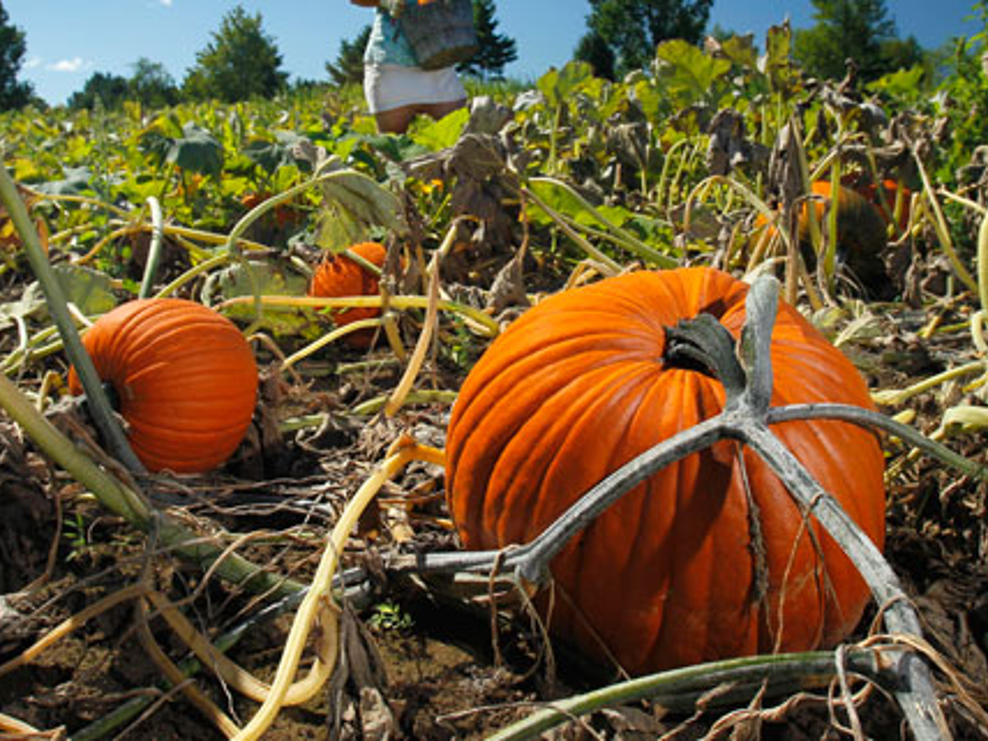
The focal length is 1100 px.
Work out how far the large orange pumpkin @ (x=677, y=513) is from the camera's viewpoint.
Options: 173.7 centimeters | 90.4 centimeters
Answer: 90.4 centimeters
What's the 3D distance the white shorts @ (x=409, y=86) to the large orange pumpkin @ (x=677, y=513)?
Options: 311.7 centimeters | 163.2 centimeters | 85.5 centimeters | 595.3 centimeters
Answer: 311.7 centimeters
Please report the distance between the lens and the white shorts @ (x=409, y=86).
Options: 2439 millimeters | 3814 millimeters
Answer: 3814 millimeters
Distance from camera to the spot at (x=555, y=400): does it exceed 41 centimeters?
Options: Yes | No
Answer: Yes
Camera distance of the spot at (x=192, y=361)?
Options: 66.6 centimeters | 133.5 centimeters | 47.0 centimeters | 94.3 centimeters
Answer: 133.5 centimeters
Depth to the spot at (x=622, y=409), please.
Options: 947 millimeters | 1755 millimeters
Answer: 947 millimeters
